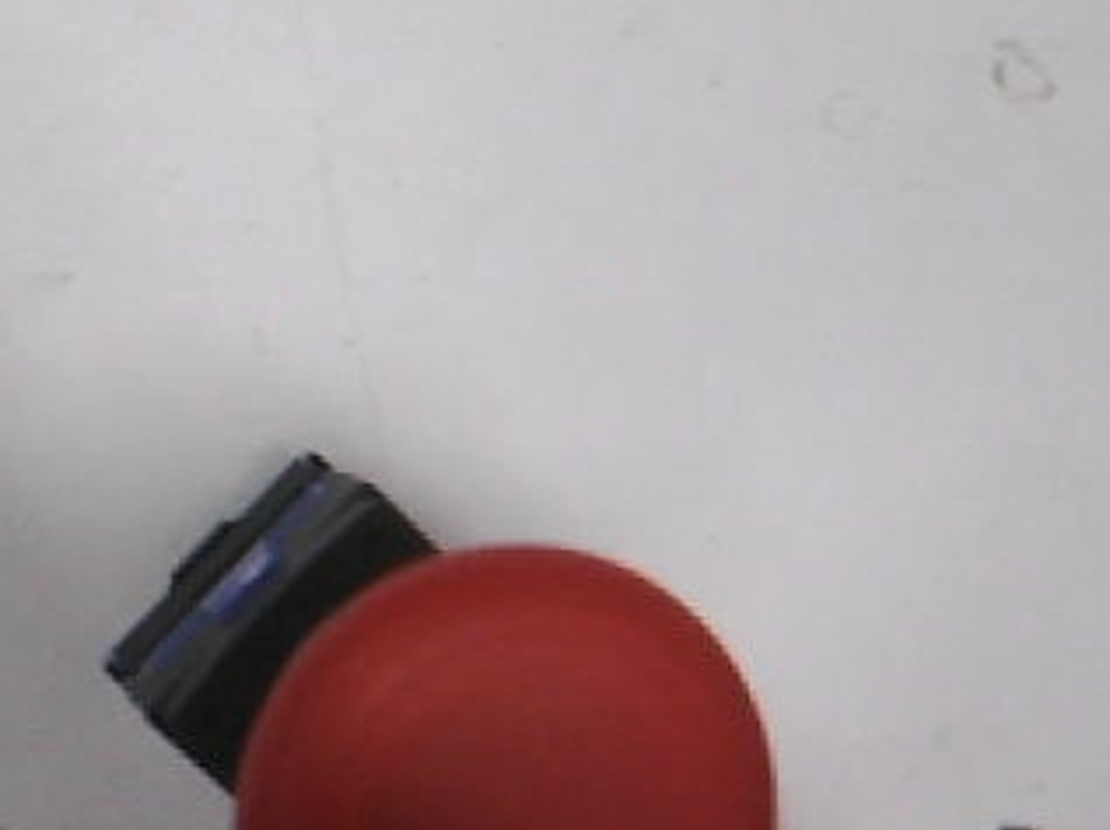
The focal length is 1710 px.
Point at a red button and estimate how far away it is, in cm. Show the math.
Position in the image: (509, 782)
Endpoints: (239, 826), (772, 826)
Size in pixels = 772 - 239 = 533 px
Physical size ~ 3.8 cm
Distance = focal length * physical size / size in pixels = 1710 * 3.8 / 533 = 12.2 cm
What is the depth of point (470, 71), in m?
0.19
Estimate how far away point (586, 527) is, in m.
0.20
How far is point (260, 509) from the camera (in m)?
0.17
